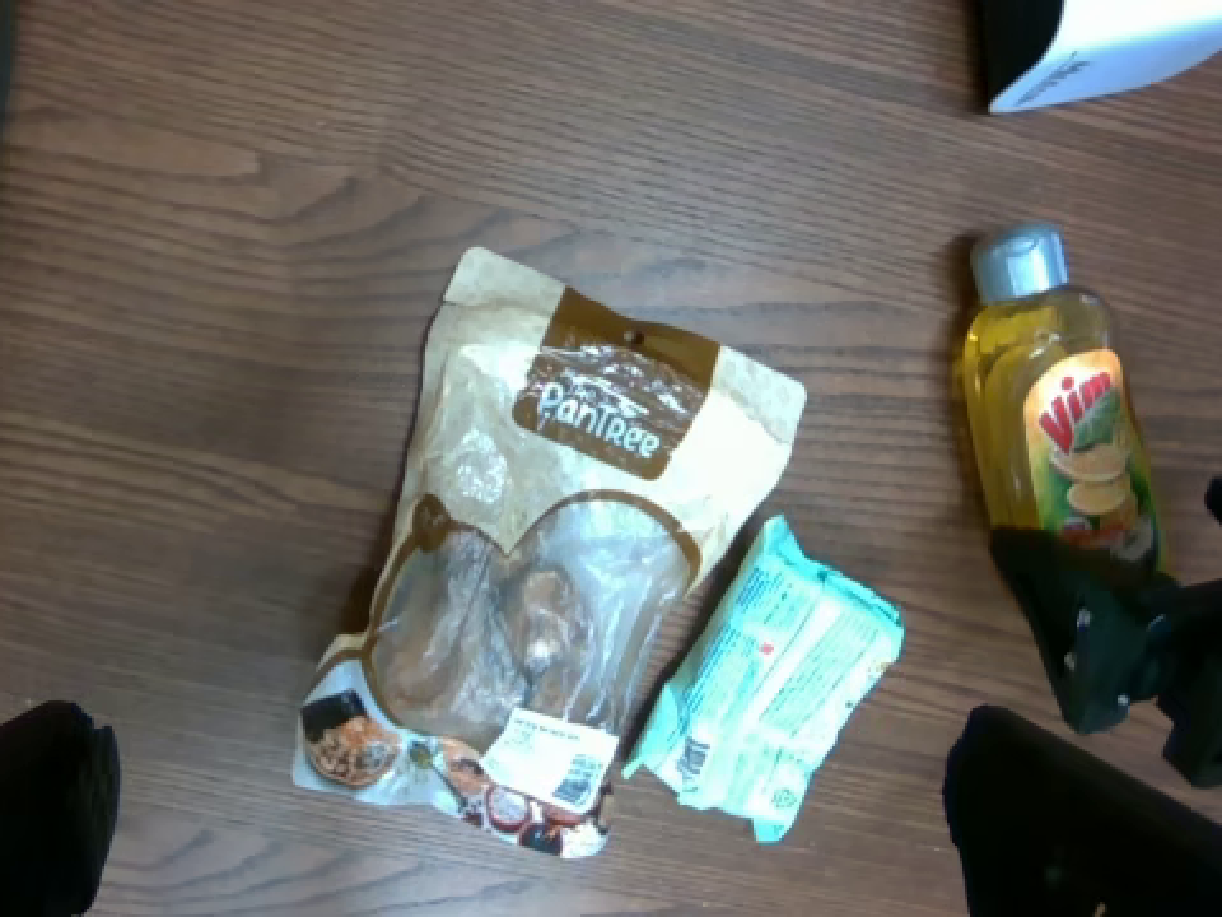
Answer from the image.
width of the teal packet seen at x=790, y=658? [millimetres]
Close to 70 millimetres.
